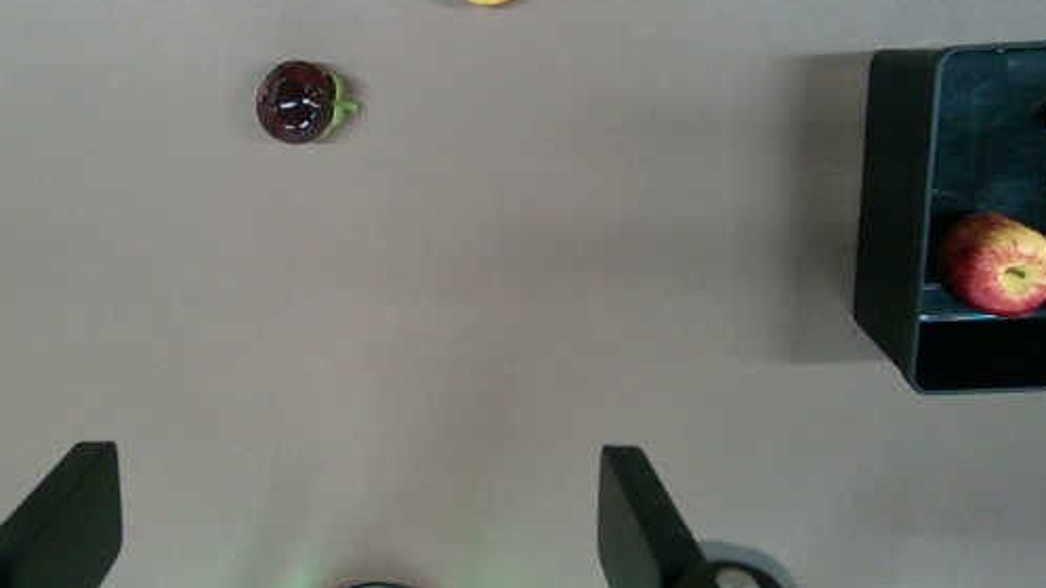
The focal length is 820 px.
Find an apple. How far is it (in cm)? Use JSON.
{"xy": [998, 265], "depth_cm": 57.2}
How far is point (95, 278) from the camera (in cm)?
67.9
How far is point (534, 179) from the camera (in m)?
0.645
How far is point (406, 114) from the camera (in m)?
0.637
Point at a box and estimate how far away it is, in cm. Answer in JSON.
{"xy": [895, 217], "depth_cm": 57.6}
